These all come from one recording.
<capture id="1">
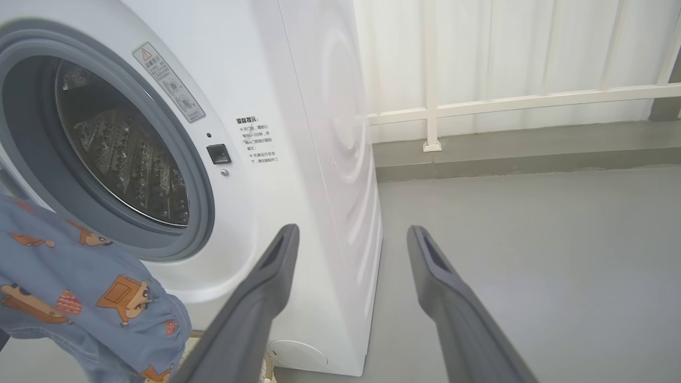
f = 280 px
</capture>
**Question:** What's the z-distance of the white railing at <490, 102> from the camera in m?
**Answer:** About 0.92 meters

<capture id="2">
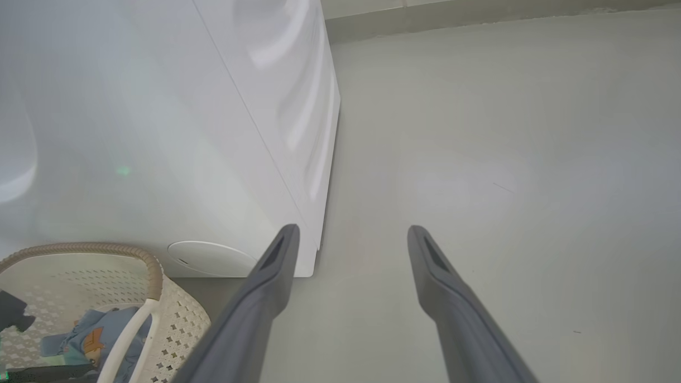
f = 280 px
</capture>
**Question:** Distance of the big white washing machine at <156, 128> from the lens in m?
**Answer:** About 0.17 meters

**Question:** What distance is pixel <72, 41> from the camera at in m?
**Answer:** About 0.13 meters

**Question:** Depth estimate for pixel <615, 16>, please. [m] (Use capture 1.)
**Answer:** About 0.75 meters

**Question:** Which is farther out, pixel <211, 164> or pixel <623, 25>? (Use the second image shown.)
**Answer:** Pixel <623, 25>

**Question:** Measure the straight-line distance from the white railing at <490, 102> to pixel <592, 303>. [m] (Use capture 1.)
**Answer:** About 0.67 meters

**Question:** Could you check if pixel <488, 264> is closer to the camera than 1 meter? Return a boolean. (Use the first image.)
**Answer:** True

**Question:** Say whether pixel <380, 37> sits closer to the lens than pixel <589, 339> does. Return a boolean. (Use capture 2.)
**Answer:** False

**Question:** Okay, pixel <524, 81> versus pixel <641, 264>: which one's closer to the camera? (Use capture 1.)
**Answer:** Pixel <641, 264>

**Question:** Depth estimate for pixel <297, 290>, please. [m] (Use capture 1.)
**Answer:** About 0.37 meters

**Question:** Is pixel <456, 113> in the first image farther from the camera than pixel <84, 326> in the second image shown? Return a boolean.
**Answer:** True

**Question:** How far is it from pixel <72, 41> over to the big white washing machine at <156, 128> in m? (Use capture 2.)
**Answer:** About 0.06 meters

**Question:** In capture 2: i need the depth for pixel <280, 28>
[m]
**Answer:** About 0.28 meters

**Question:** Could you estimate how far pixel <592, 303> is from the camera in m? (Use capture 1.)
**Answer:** About 0.51 meters

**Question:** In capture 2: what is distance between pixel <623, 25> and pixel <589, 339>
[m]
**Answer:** About 0.77 meters

